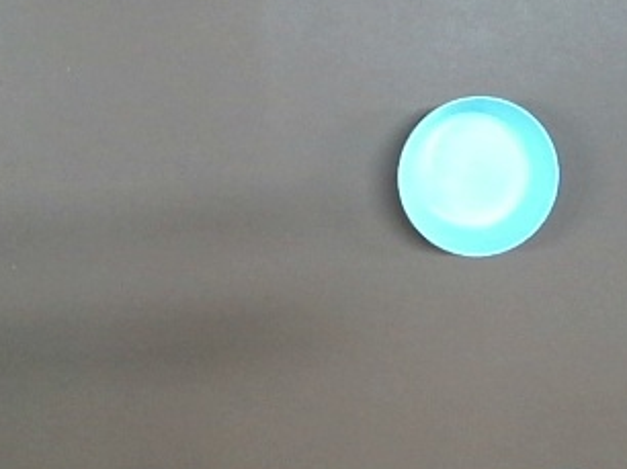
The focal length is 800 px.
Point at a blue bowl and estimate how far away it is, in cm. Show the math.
Location: (478, 177)
Endpoints: (396, 177), (560, 177)
Size in pixels = 560 − 396 = 164 px
True size ≈ 12.6 cm
Depth = focal length × true size ÷ size in pixels = 800 × 12.6 ÷ 164 = 61.5 cm
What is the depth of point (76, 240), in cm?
64.3
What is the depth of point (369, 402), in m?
0.66
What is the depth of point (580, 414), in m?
0.66
